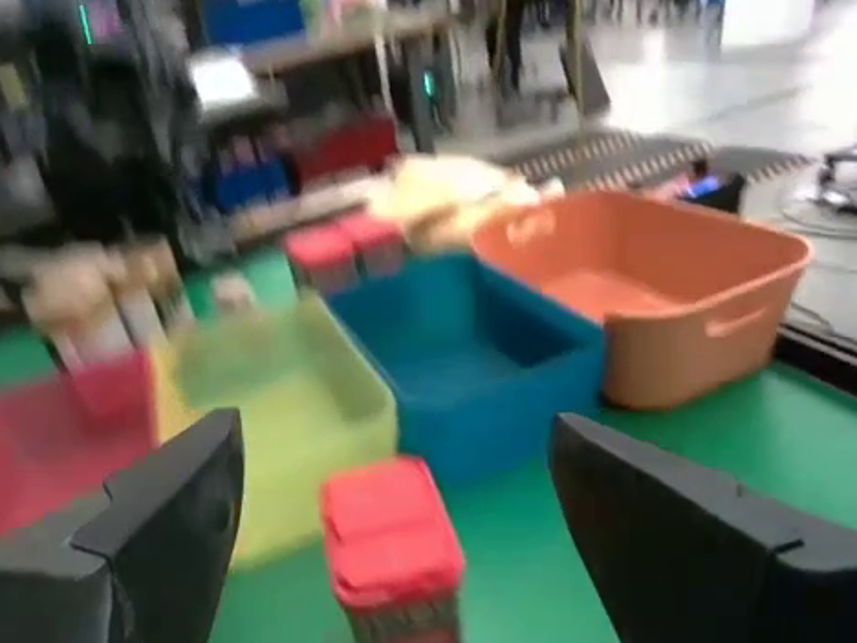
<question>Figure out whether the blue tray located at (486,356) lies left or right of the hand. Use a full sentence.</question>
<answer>Aligning the TCP with the blue tray located at (486,356) requires a shift to the right.</answer>
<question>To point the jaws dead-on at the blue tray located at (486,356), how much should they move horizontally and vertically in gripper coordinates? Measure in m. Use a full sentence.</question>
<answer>The alignment correction needed for the blue tray located at (486,356) in the end effector's frame is 0.10 meters right and 0.12 meters down.</answer>
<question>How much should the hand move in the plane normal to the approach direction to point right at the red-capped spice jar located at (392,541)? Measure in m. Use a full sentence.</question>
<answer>Aligning the claw with the red-capped spice jar located at (392,541) in the gripper frame takes 0.01 meters right and 0.09 meters down.</answer>
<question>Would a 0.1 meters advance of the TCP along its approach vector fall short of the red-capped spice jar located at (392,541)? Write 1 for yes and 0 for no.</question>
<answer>0</answer>
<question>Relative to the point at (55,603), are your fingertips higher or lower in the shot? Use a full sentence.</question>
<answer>The fingertips are higher in the shot.</answer>
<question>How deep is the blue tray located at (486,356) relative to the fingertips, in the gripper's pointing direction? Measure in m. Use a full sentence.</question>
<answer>Only counting the approach direction, the blue tray located at (486,356) is forward of the fingertip plane by 0.32 meters.</answer>
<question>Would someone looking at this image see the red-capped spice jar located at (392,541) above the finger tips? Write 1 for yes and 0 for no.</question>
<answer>0.</answer>
